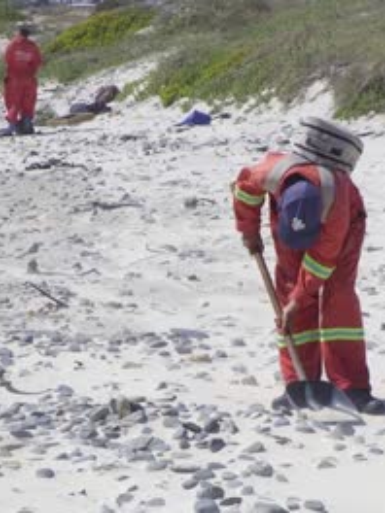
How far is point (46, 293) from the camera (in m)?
17.719
